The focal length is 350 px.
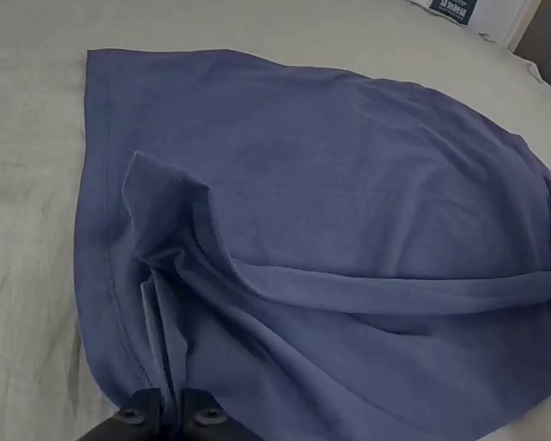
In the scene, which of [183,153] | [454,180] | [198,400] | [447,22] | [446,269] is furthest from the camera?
[447,22]

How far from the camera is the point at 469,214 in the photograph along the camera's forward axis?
31.2 centimetres

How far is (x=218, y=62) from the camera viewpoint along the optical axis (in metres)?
0.315

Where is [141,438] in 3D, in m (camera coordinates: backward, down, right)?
(-0.070, 0.053, -0.029)

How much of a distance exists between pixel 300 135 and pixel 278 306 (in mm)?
153

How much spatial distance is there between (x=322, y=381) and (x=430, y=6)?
4.200 ft

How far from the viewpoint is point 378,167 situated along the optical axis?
0.298 meters

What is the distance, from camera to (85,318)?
15.1 centimetres

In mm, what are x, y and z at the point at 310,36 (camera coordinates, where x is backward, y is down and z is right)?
(-433, -241, 58)

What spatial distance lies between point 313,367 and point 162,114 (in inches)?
8.05

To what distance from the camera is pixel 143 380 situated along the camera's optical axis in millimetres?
139

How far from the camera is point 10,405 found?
11.5cm

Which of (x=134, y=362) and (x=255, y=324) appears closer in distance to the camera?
(x=134, y=362)

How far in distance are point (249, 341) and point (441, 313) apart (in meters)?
0.145

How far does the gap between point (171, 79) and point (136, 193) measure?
0.177 metres

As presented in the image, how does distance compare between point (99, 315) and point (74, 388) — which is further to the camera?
point (99, 315)

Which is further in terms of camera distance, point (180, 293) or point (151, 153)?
point (151, 153)

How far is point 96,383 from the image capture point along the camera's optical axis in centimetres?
13.7

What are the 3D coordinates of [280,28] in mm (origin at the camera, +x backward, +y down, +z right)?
(-422, -247, 19)

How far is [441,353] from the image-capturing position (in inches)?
8.49

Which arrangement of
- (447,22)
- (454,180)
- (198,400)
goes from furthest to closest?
(447,22) > (454,180) > (198,400)

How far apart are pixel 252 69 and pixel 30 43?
0.758ft

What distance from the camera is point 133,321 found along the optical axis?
152 mm
